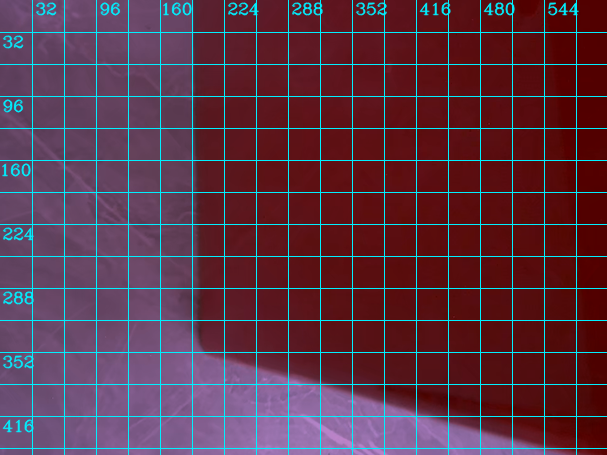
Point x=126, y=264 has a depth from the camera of 0.166 meters.
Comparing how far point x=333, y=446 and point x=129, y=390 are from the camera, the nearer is point x=129, y=390.
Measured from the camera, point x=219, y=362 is 0.175 meters away.
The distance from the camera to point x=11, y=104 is 0.158 meters.
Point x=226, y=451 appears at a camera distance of 0.170 meters.
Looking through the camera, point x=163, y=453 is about 0.160 meters away.
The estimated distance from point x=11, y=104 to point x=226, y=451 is 0.151 meters.
